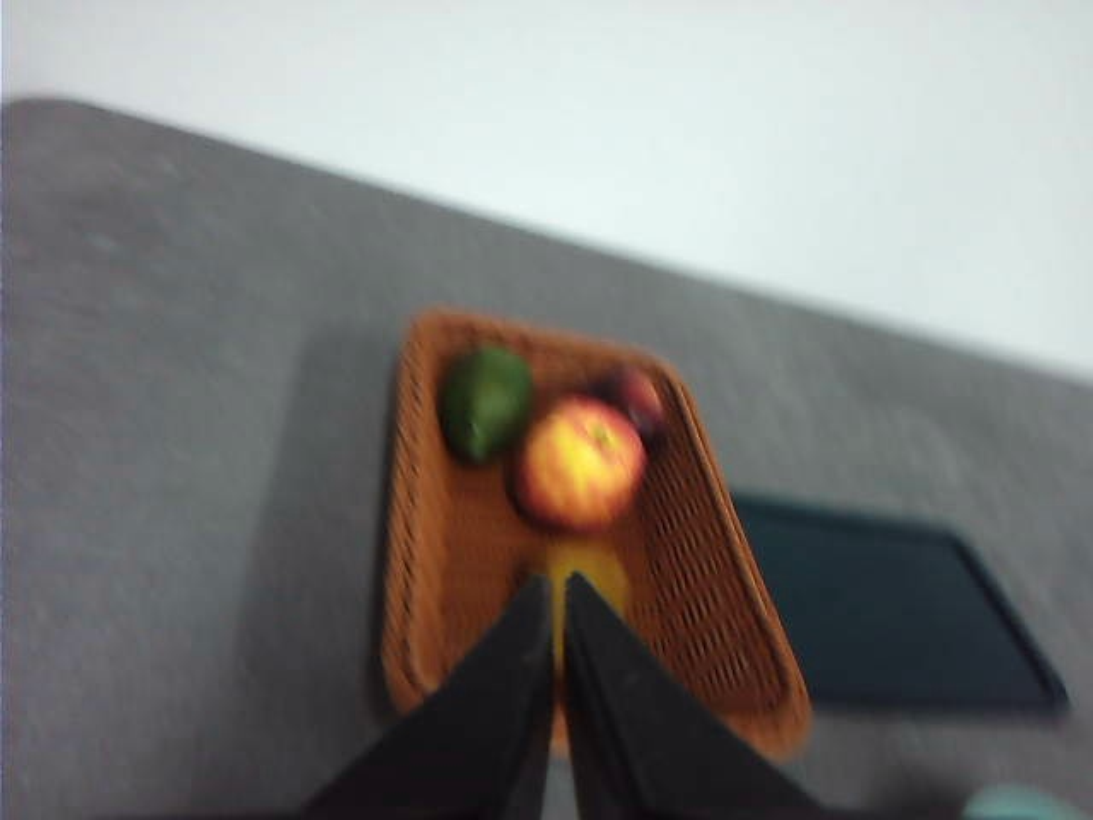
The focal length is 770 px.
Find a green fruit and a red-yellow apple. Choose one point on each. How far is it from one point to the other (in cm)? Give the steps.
Green fruit: at (485, 402), depth ≈ 44.7 cm
Red-yellow apple: at (579, 460), depth ≈ 41.5 cm
Gap across the image ≈ 6.2 cm
Depth gap = 44.7 - 41.5 = 3.2 cm
Straight-line distance = sqrt(gap across the image^2 + depth gap^2) = sqrt(6.2^2 + 3.2^2) = 7.0 cm
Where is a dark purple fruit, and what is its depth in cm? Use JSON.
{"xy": [637, 395], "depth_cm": 47.6}
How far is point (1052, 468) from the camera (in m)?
0.773
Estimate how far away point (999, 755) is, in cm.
46.1
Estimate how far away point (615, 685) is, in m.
0.087
